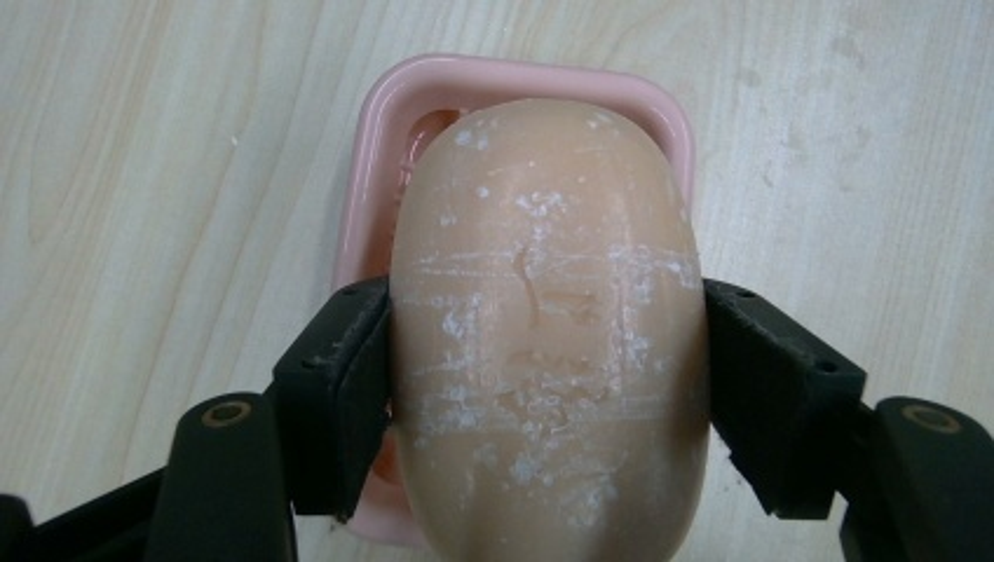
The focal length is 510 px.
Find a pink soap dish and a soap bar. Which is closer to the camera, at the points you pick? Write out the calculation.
Pink soap dish: at (437, 87), depth ≈ 13.5 cm
Soap bar: at (549, 329), depth ≈ 7.5 cm
Depths: 7.5 < 13.5
Closer: soap bar
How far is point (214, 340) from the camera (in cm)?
16.0
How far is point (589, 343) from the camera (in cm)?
7.5
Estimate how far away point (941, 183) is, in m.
0.155
